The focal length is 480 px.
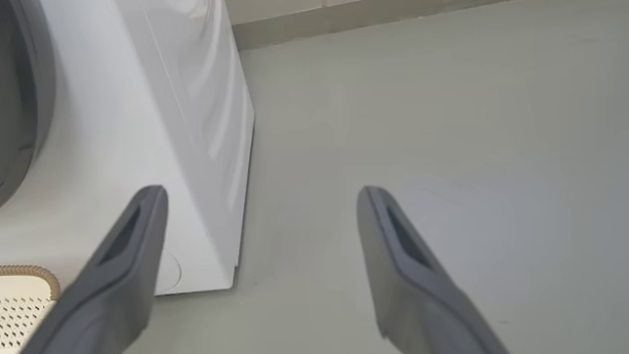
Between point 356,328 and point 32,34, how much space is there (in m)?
0.435

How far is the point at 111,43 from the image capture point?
366mm

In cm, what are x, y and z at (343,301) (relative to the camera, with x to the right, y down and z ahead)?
(3.1, 14.2, 57.4)

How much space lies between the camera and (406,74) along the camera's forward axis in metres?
0.910

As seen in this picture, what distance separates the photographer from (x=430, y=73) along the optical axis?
901 millimetres

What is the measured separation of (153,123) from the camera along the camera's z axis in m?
0.421

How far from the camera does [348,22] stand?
3.497 ft

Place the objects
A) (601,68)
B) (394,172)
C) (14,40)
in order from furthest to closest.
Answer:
(601,68) → (394,172) → (14,40)

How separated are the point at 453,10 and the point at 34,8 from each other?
94.3cm

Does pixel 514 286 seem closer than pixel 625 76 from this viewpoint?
Yes

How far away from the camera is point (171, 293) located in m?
0.596

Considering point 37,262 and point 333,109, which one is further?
point 333,109

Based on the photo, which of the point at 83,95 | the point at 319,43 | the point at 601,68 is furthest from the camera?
the point at 319,43

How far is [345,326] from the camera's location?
552mm

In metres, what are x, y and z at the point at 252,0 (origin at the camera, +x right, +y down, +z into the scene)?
(-0.147, -0.427, 1.107)

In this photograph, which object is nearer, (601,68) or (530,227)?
(530,227)

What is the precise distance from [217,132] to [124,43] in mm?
235

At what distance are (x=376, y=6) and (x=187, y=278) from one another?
74.7 centimetres

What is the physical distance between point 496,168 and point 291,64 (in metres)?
0.497

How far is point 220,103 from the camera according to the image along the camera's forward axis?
626mm

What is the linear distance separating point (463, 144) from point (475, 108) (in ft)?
0.312

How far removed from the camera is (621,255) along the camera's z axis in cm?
56.5

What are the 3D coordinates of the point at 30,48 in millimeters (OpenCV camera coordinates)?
(-219, -98, 333)
